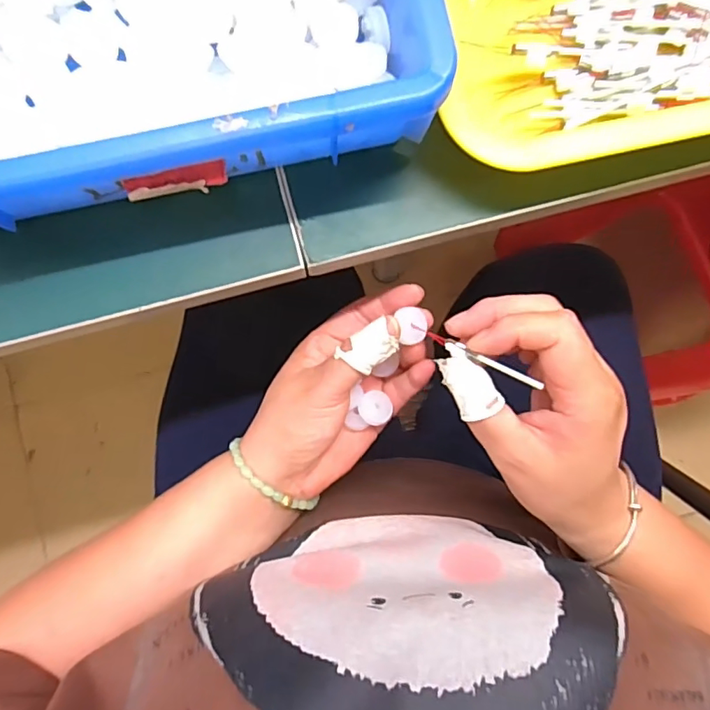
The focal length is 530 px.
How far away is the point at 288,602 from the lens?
0.779 ft

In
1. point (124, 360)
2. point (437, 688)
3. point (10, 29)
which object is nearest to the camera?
point (437, 688)

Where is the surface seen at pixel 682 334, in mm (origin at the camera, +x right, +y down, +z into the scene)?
(564, -36, 913)

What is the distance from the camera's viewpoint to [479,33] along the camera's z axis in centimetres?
26.5

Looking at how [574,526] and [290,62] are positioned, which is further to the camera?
[574,526]

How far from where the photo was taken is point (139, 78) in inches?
9.58

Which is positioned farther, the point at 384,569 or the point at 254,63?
the point at 384,569

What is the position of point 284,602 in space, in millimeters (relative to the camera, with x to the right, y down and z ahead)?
(-32, 111, 239)

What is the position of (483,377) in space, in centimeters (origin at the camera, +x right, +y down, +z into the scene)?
(6.4, 1.1, 26.2)

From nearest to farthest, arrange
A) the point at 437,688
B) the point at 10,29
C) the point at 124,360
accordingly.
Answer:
the point at 437,688 < the point at 10,29 < the point at 124,360

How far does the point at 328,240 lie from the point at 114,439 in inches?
32.42

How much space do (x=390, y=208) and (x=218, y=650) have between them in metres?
0.21

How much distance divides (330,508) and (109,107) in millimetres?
262

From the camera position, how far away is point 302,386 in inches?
11.85

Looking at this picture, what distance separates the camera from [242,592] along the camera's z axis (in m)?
0.25

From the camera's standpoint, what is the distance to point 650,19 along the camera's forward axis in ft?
0.83

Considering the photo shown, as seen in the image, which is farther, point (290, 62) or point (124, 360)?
point (124, 360)

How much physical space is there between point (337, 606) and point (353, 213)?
18.4cm

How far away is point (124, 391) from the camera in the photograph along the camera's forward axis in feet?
3.06

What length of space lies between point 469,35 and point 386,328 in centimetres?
15.2

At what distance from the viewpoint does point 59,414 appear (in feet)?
3.04

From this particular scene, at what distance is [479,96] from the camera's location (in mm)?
269
